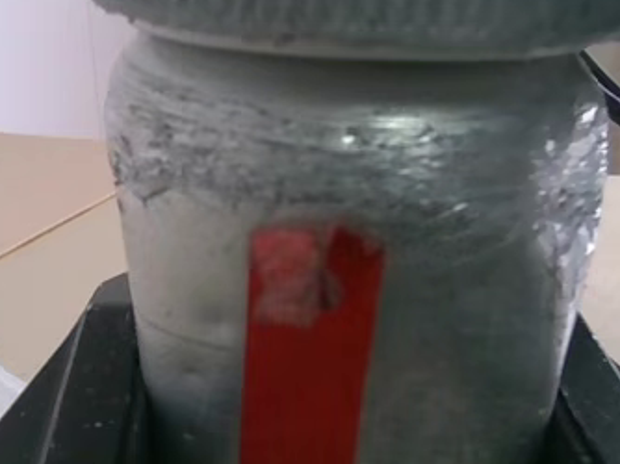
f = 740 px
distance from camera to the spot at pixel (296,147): 2 in
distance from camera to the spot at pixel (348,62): 2 in
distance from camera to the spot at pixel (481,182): 2 in
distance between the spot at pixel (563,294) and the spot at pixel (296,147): 1 in
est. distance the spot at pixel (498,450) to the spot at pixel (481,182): 1 in
